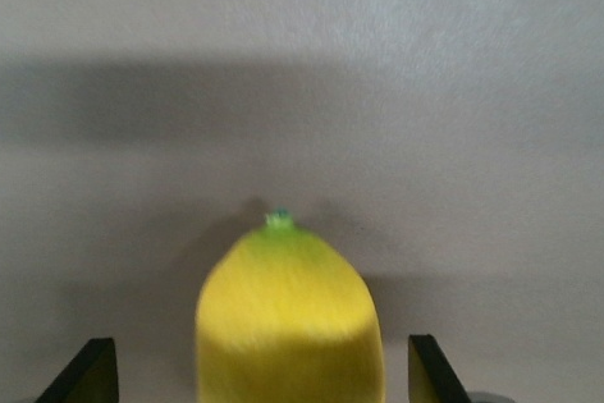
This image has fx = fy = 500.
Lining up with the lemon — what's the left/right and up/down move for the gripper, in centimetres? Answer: right 0.9; up 1.7
